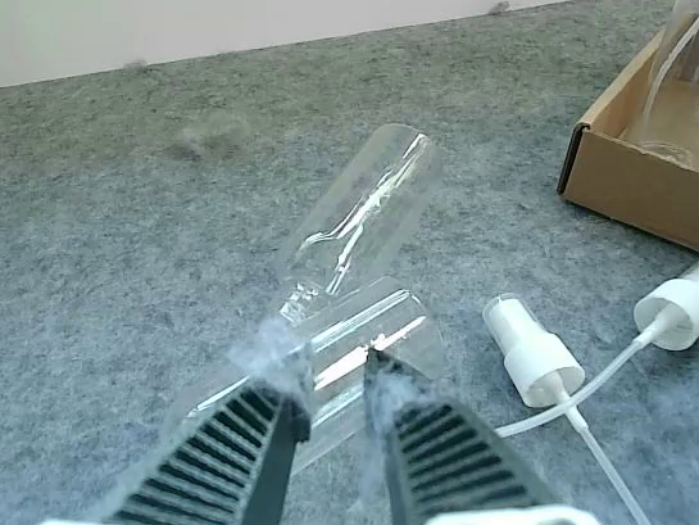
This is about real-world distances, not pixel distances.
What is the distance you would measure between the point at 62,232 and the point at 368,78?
0.213 metres

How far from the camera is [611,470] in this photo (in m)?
0.197

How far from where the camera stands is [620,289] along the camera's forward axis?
25.2 cm

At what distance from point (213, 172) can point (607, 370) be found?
220 millimetres

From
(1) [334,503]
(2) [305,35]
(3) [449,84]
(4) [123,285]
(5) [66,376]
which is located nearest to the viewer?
(1) [334,503]

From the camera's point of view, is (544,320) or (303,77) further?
(303,77)

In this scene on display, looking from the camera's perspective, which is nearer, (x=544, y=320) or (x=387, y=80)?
(x=544, y=320)

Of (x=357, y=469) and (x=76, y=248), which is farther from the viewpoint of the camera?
(x=76, y=248)

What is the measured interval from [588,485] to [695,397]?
0.187ft

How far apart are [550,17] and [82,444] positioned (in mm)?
416

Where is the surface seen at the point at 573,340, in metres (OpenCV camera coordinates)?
(0.089, 0.031, 0.234)

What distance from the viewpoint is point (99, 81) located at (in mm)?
402

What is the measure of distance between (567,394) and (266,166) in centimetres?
19.8

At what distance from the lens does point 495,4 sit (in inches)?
17.53

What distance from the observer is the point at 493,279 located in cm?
25.9

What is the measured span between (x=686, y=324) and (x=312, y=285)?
0.144m

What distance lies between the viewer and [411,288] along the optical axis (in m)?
0.257

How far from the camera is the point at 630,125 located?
31.7 cm

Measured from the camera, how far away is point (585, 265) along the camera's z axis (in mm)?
262

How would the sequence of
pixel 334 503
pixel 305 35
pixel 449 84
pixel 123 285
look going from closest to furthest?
pixel 334 503
pixel 123 285
pixel 449 84
pixel 305 35

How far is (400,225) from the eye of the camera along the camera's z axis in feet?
0.939

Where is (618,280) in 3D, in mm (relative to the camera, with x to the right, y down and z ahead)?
(116, 8, 255)

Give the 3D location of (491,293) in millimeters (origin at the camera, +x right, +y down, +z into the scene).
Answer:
(61, 13, 253)
